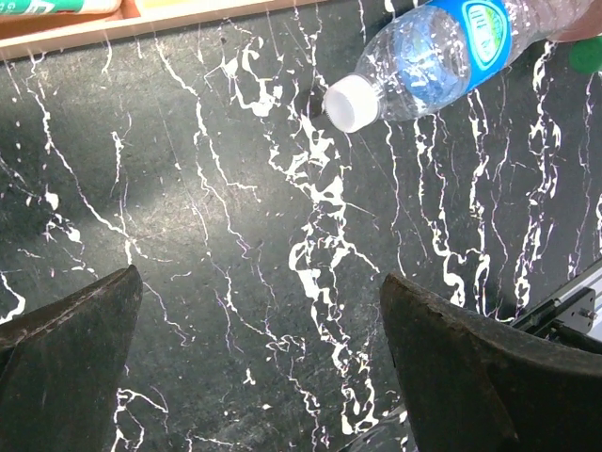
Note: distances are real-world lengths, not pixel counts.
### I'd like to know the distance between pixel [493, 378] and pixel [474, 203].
33.8 centimeters

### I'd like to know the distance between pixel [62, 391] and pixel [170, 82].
17.7 centimeters

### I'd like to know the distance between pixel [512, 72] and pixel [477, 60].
14.2 centimeters

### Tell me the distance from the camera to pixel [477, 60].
25.7 centimeters

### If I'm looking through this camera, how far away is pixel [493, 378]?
7.8 centimeters

